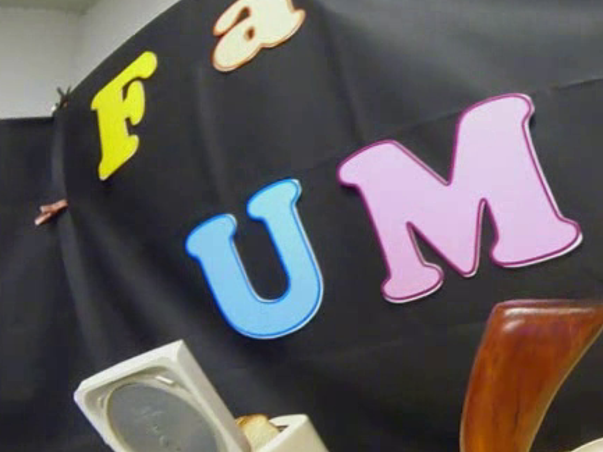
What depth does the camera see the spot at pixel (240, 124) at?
96.2 cm.
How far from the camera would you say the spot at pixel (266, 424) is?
77.3 cm.
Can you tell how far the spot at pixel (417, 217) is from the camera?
74.5 cm.
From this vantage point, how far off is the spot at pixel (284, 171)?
89.4 cm.
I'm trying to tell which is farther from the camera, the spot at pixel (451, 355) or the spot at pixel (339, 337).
The spot at pixel (339, 337).
